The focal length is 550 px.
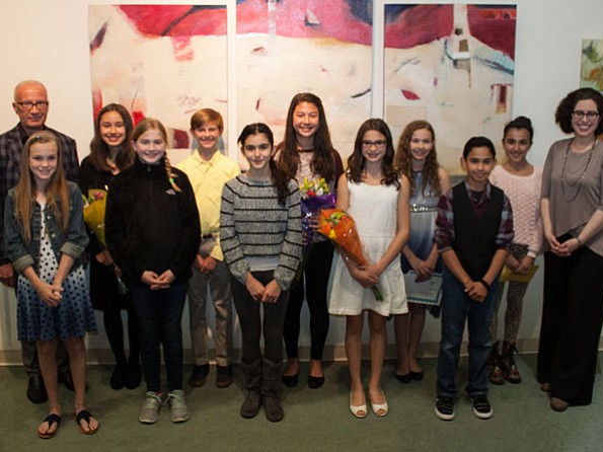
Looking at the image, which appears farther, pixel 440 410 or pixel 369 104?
pixel 369 104

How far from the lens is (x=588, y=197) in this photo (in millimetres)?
2939

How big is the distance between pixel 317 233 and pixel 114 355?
172cm

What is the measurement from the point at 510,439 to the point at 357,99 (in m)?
2.14

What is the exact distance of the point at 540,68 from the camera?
3.63m

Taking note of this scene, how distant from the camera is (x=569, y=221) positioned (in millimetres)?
2999

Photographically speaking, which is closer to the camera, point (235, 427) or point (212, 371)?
point (235, 427)

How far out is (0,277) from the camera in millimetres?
2996

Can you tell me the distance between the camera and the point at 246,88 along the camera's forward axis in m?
3.49

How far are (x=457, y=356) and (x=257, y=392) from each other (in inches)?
42.8

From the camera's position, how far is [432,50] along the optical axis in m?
3.52

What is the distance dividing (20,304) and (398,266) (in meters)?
1.92

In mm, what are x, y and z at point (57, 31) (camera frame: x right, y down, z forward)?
(-1516, -1205, 3415)

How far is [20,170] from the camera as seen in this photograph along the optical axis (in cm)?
273

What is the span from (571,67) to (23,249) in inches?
137

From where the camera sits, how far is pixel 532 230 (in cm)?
317

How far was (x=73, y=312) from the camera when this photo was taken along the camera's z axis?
2714 millimetres

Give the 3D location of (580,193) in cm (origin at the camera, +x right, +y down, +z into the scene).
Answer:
(149, -18, 296)

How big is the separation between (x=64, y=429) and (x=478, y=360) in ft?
7.17

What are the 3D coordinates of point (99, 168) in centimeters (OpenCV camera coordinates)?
(-112, -32, 306)

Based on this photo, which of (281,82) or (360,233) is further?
(281,82)
